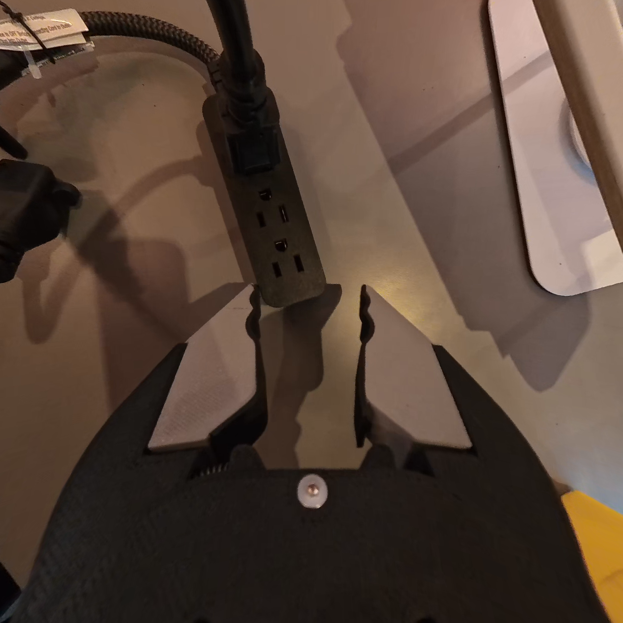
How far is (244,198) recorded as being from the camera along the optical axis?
14.5cm

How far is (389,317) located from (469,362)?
0.12m

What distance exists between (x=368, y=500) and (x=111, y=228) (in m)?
0.19

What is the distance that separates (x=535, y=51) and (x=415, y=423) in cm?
26.3

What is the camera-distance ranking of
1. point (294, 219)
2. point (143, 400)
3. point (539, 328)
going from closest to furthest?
point (143, 400) → point (294, 219) → point (539, 328)

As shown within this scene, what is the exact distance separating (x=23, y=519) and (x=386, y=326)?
250mm

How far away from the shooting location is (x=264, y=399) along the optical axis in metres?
0.07

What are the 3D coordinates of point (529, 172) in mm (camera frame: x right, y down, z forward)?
(152, -97, 182)

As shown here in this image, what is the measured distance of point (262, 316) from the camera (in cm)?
17.3

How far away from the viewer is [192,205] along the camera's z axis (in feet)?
0.54

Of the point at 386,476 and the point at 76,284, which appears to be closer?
the point at 386,476

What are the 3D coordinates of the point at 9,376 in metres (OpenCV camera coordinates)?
(-0.182, 0.039, 0.157)

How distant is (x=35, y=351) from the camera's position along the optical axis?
158 mm

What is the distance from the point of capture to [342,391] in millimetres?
181

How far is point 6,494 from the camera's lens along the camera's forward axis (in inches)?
6.35

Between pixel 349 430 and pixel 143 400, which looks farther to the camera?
pixel 349 430

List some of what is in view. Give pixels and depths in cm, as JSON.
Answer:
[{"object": "power strip", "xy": [269, 215], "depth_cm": 14.7}]

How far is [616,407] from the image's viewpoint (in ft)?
0.67
